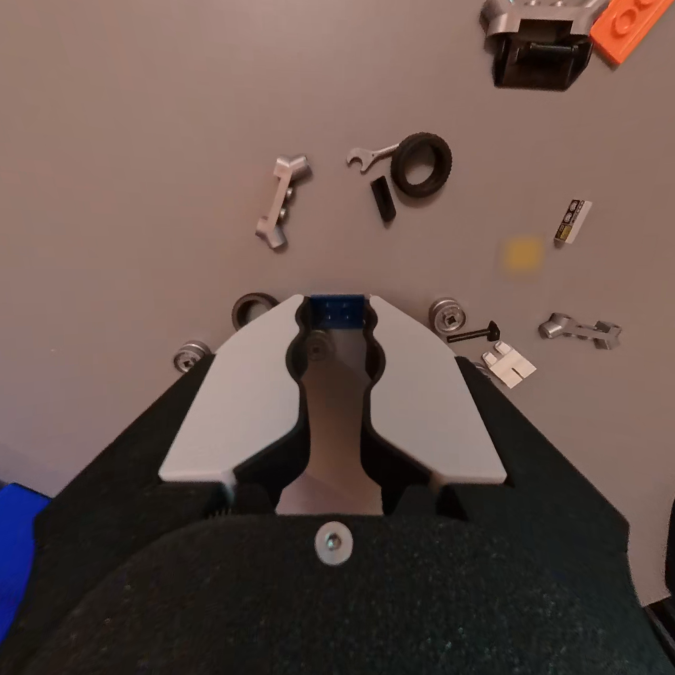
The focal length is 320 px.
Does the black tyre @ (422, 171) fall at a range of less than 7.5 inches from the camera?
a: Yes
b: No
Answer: a
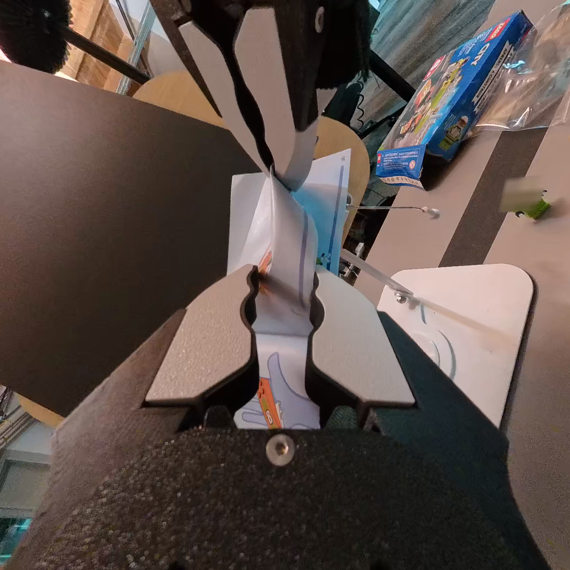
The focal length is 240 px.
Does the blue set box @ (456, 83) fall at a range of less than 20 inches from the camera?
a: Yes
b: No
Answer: a
